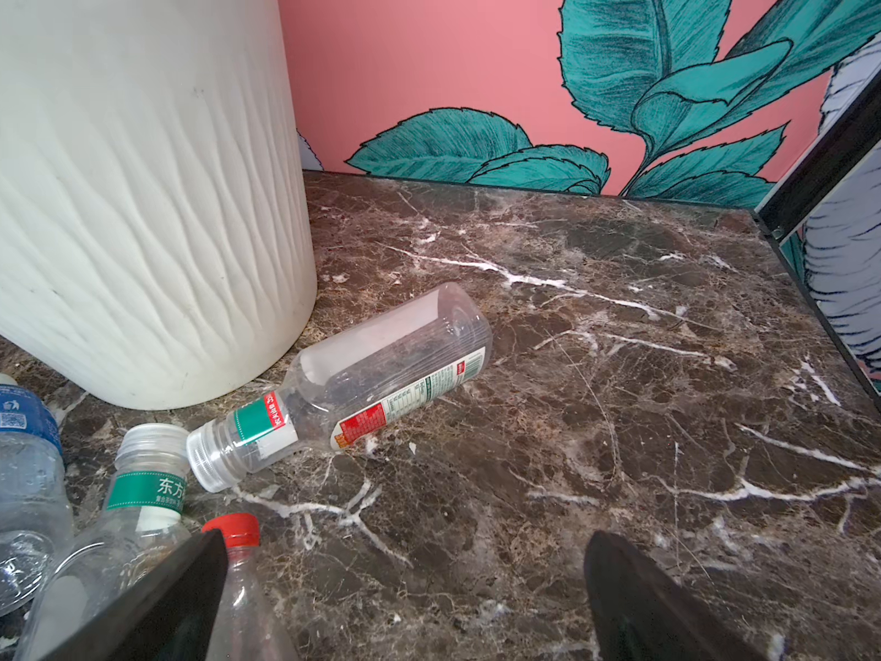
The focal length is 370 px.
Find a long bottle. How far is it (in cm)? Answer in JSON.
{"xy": [386, 366], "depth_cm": 24.1}
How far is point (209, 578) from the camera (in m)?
0.089
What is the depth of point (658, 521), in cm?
24.2
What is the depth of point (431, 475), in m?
0.259
